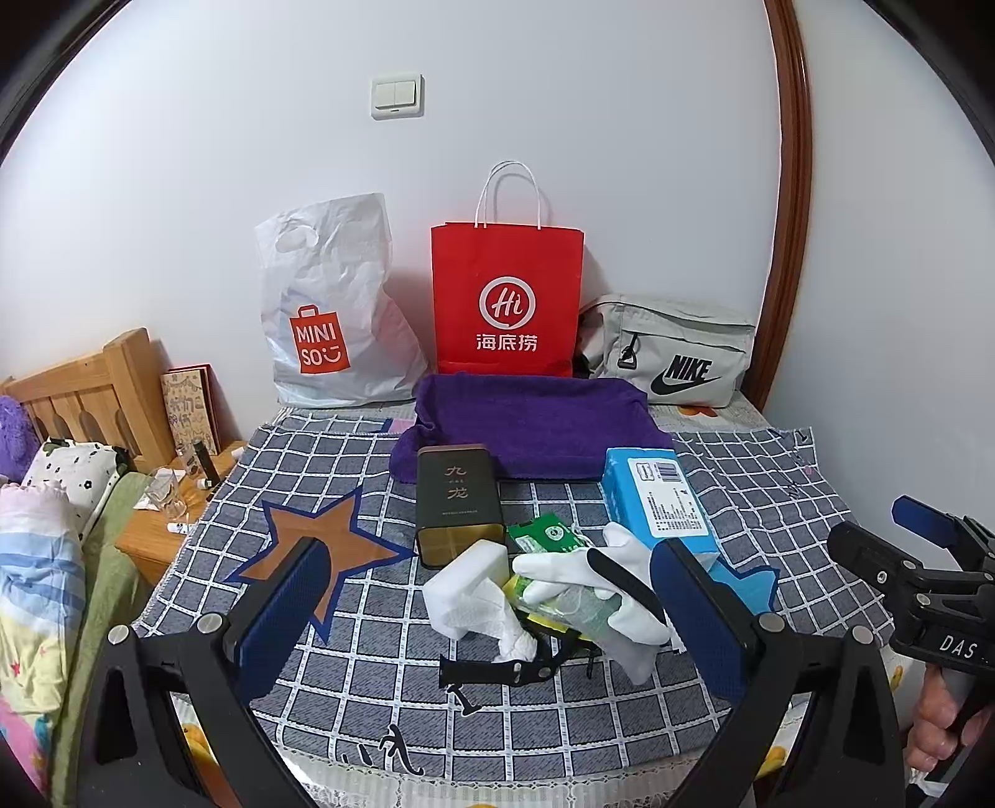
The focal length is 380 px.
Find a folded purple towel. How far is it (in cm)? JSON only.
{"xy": [529, 429], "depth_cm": 55.2}
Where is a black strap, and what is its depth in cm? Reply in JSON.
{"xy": [498, 672], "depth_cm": 25.9}
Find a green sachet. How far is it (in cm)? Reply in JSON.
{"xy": [545, 535], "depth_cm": 33.1}
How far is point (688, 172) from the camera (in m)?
0.534
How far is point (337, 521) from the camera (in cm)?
38.9
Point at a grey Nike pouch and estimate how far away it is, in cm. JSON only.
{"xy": [672, 355], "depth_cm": 58.9}
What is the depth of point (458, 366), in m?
0.627
